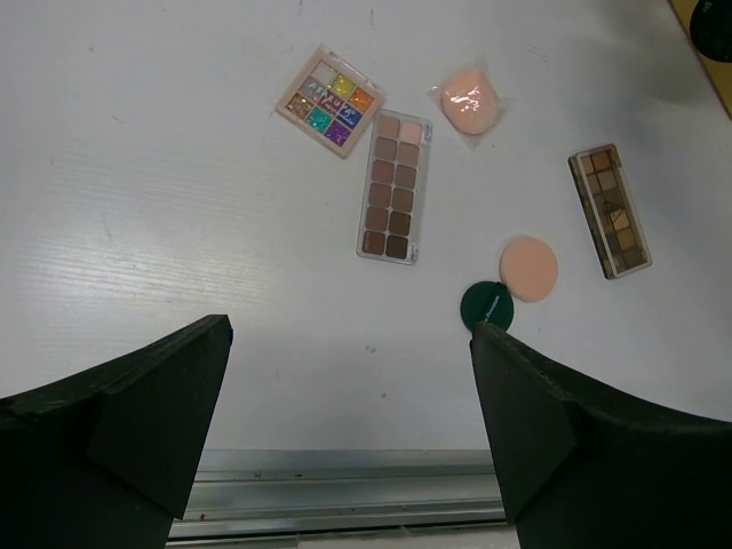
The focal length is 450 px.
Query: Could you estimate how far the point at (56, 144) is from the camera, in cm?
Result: I'd estimate 33 cm.
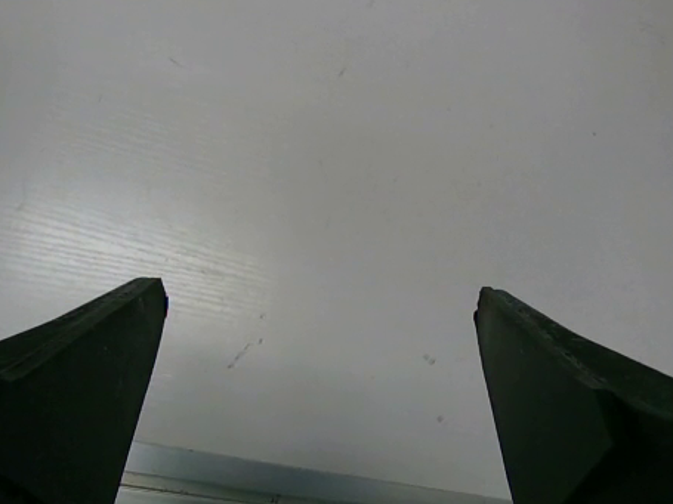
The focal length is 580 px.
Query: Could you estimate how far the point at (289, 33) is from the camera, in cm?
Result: I'd estimate 41 cm.
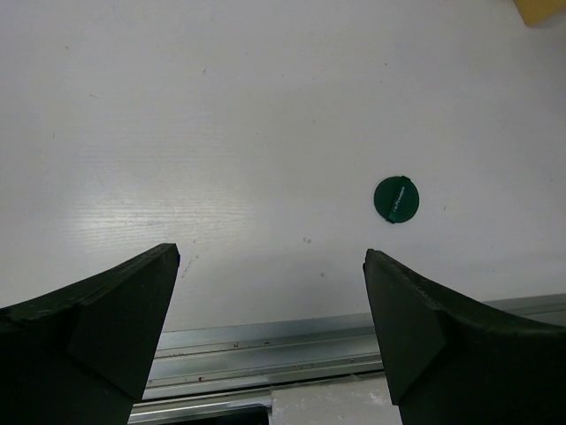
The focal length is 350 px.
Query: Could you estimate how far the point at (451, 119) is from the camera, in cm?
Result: I'd estimate 41 cm.
